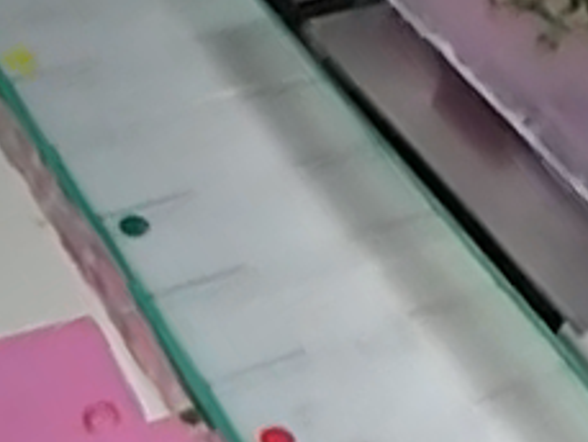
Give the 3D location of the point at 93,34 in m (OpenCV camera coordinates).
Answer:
(-0.076, -0.071, 0.579)

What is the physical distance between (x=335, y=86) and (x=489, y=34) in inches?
4.87

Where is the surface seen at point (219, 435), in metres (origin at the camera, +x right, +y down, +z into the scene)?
(-0.023, 0.065, 0.469)

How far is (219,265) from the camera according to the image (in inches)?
20.13

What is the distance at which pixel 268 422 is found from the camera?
47.0 centimetres

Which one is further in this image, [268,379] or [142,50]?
[142,50]

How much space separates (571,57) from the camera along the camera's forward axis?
0.476 meters

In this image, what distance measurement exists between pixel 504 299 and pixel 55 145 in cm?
16.3

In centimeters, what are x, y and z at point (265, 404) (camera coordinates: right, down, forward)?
(-0.9, 5.6, 47.4)

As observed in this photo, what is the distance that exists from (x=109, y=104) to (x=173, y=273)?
0.082 meters

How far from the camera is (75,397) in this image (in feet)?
1.473

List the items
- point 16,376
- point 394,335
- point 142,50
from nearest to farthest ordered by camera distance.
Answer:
1. point 16,376
2. point 394,335
3. point 142,50

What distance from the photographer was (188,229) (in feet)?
1.698

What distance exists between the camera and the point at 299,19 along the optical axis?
630mm

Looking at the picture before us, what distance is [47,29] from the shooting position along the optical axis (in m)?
0.579

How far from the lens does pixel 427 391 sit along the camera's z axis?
0.488 metres

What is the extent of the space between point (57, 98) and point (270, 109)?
79mm

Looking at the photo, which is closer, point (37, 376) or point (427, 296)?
point (37, 376)

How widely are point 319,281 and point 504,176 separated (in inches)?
4.14

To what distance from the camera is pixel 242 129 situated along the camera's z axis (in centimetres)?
55.9

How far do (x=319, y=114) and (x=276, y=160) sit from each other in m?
0.038

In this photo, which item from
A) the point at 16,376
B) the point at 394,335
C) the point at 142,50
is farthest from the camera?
the point at 142,50

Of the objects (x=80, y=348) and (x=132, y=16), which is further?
(x=132, y=16)
